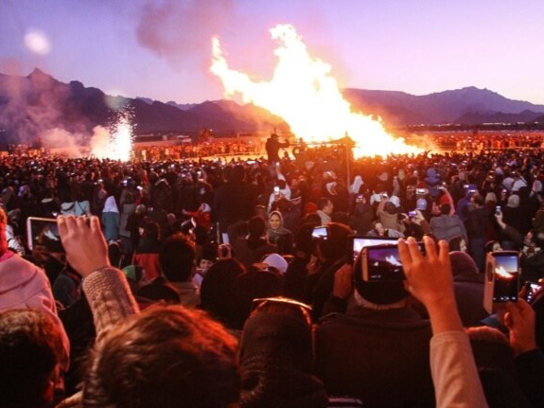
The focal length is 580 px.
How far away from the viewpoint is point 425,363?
99.9 inches

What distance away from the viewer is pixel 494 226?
9.65 meters

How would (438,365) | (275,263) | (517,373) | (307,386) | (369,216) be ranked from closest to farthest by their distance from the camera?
(438,365) < (307,386) < (517,373) < (275,263) < (369,216)

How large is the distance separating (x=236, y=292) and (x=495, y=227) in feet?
23.7

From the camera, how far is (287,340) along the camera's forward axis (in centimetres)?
213

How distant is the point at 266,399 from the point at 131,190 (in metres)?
10.9

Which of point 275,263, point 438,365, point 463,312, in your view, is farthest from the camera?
point 275,263

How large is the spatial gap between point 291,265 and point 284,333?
8.99ft

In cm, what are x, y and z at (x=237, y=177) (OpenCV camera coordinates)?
(-58, -45, 994)

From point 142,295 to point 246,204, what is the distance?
591 centimetres

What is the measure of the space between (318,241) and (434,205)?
502cm

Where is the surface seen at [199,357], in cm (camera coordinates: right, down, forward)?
(-16, 33, 126)

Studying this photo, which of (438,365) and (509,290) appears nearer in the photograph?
(438,365)

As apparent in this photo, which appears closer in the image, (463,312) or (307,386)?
(307,386)

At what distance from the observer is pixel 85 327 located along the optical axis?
311 centimetres

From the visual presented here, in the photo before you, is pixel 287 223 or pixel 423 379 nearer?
pixel 423 379

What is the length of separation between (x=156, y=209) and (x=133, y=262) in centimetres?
281

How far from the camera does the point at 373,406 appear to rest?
2.54 metres

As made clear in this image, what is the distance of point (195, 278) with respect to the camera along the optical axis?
5460 millimetres

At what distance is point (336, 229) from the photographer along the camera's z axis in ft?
16.4

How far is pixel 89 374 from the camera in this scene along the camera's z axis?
4.23ft

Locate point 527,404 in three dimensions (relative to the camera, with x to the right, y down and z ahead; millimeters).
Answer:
(930, 730, 2126)

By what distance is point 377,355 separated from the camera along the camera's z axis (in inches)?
101
